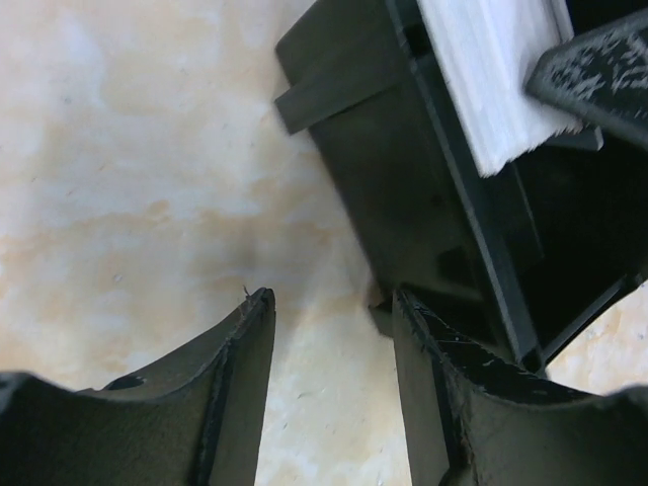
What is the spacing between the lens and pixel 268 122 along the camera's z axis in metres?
0.165

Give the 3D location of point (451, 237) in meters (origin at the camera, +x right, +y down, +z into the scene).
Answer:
(0.036, -0.002, 0.123)

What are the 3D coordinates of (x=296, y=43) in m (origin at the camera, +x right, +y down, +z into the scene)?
(-0.009, -0.067, 0.146)

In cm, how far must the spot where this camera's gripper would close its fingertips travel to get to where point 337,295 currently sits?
3.2

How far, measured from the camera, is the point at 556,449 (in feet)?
0.149

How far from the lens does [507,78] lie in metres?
0.119

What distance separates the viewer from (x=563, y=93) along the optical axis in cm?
11.4

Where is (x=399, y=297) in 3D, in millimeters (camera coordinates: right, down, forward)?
(23, 17, 134)

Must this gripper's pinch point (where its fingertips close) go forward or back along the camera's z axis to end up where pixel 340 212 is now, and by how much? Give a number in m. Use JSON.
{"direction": "forward", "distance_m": 0.031}

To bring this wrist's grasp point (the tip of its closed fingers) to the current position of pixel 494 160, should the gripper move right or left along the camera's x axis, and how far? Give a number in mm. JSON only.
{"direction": "right", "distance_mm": 43}

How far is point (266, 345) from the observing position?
0.124 m

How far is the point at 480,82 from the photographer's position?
0.373ft

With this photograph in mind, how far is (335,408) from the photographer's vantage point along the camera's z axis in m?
0.182

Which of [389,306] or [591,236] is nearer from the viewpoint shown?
[389,306]

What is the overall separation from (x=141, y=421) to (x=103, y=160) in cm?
11.8

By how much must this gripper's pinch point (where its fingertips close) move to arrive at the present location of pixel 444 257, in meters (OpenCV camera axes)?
(0.034, -0.015, -0.018)

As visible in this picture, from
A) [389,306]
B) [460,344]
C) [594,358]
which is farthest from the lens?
[594,358]

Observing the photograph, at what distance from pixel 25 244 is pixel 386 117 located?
0.373 ft

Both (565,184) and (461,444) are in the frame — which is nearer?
(461,444)

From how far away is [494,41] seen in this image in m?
0.115

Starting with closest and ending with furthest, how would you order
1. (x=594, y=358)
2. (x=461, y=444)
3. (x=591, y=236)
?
(x=461, y=444) < (x=591, y=236) < (x=594, y=358)

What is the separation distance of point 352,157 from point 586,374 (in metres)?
0.213

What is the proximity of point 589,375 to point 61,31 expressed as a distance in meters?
0.309

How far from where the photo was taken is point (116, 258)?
0.144 metres

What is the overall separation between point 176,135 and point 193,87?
0.059 ft

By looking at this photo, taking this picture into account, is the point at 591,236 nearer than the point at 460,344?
No
